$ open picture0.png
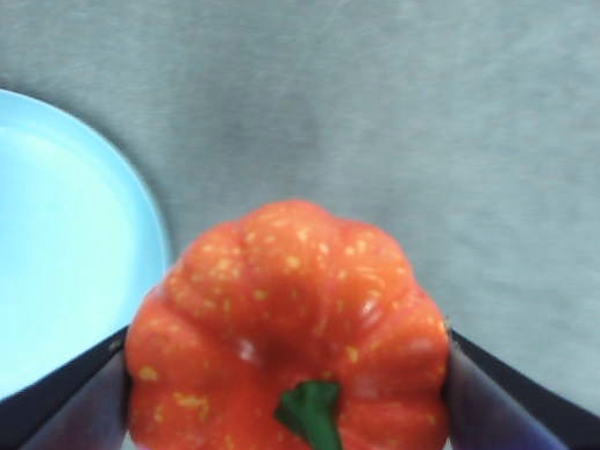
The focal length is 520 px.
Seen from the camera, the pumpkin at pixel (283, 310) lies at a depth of 10.8 centimeters.
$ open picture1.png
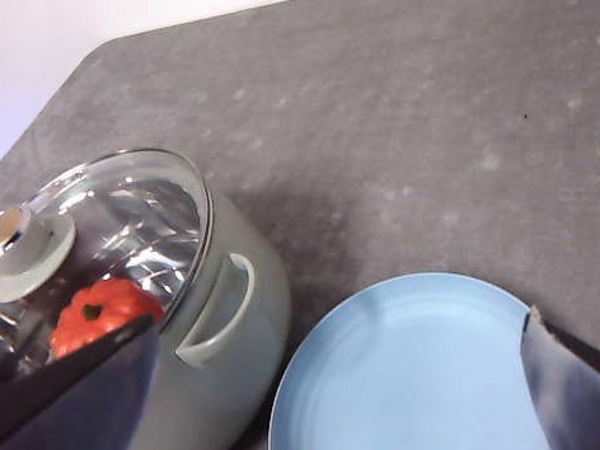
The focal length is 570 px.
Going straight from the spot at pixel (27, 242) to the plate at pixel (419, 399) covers 27.0 centimeters.
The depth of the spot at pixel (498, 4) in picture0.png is 45.5 centimeters.
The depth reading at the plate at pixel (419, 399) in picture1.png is 38.2 centimeters.
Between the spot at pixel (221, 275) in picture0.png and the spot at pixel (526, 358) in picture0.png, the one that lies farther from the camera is the spot at pixel (526, 358) in picture0.png.
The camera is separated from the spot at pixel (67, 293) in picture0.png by 29.6 centimeters.
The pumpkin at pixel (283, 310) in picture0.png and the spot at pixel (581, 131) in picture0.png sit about 44.9 centimeters from each other.
